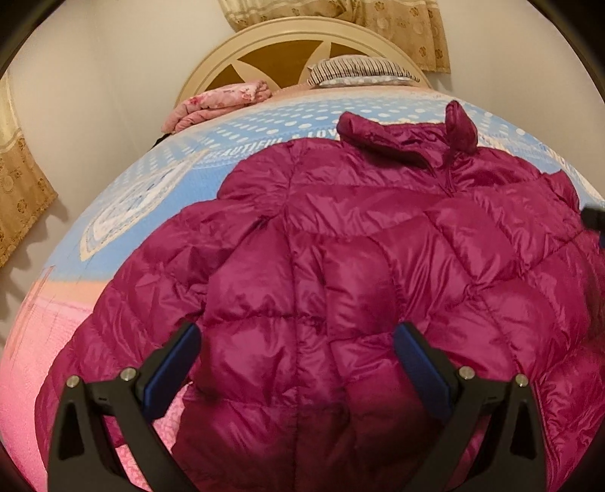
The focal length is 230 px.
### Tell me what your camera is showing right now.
A shiny magenta puffer jacket is spread out on a bed with a colorful bedsheet, with gripper fingers in front of it and a headboard and curtains behind.

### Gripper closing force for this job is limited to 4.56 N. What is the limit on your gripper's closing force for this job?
4.56 N

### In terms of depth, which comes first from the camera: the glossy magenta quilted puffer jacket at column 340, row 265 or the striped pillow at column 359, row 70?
glossy magenta quilted puffer jacket

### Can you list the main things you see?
Jacket, bed, pillow, folded blanket, curtains, gripper fingers

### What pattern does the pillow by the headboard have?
Stripes

